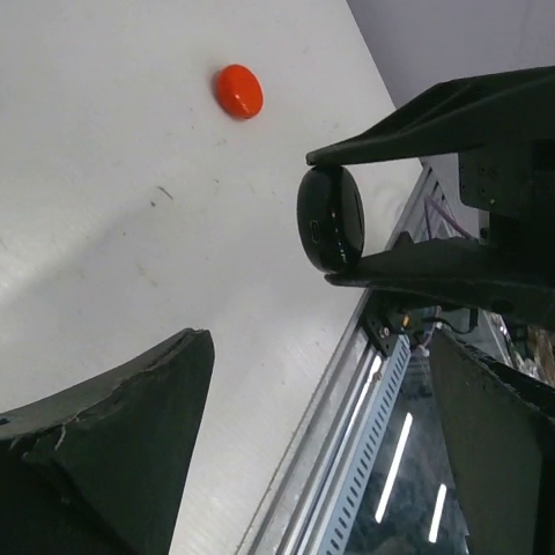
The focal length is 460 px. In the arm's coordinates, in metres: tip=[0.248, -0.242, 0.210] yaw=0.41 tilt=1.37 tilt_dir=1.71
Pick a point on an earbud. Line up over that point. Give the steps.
Earbud: pixel (328, 202)
Spot straight below the gripper: (60, 383)
Offset right in the picture ≈ 0.012 m
Offset up in the picture ≈ 0.057 m
Picture right, in the arm's axes = (cos(yaw), sin(yaw)) = (cos(0.41), sin(0.41)) = (0.917, 0.399)
Picture up, in the arm's axes = (-sin(yaw), cos(yaw)) = (-0.399, 0.917)
Move = offset right × picture right + offset up × picture up = 0.012 × (0.917, 0.399) + 0.057 × (-0.399, 0.917) = (-0.012, 0.057) m
Target = tip + move = (0.248, -0.242) + (-0.012, 0.057) = (0.236, -0.185) m
Length of the move = √((-0.012)² + 0.057²) = 0.058 m
Lined up already (within 0.02 m)? 0.058 ≥ 0.02, so no
